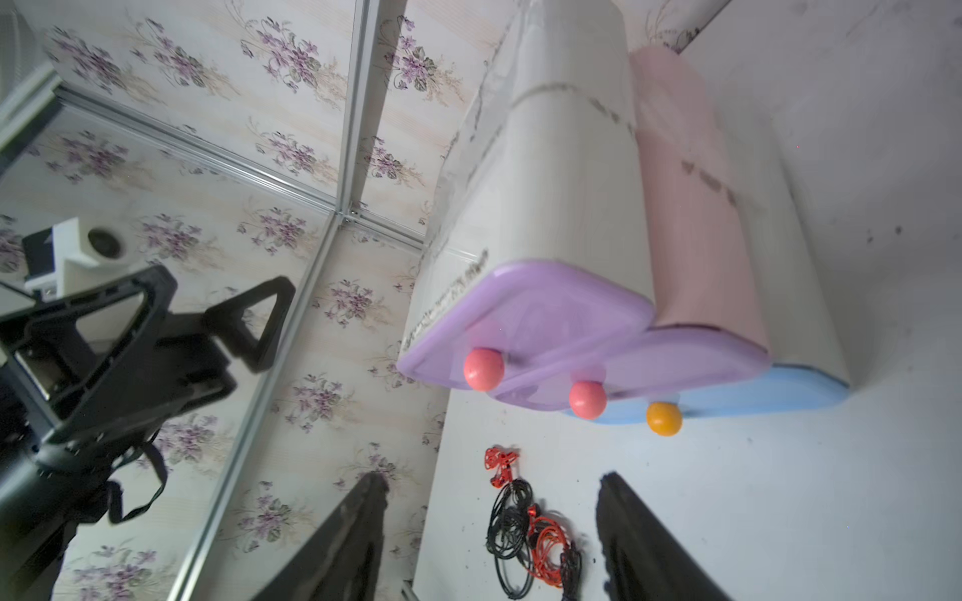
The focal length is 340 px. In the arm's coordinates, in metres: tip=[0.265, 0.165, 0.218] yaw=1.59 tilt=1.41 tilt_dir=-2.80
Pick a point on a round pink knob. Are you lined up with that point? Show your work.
Round pink knob: at (486, 361)
Spot straight below the gripper: (871, 556)
Gap right in the picture ~ -0.048 m
Gap up in the picture ~ 0.075 m
Picture right, in the arm's axes = (cos(yaw), sin(yaw)) = (cos(1.59), sin(1.59)) = (-0.019, 1.000)
Picture up, in the arm's axes = (-sin(yaw), cos(yaw)) = (-1.000, -0.019)
Move = gap right * picture right + gap up * picture up = -0.048 * (-0.019, 1.000) + 0.075 * (-1.000, -0.019) = (-0.074, -0.049) m
Goal = tip + move = (0.265, 0.165) + (-0.074, -0.049) = (0.191, 0.116) m
Distance to move = sqrt((-0.074)**2 + (-0.049)**2) = 0.089 m
Lined up (within 0.02 m)? 0.089 >= 0.02, so no
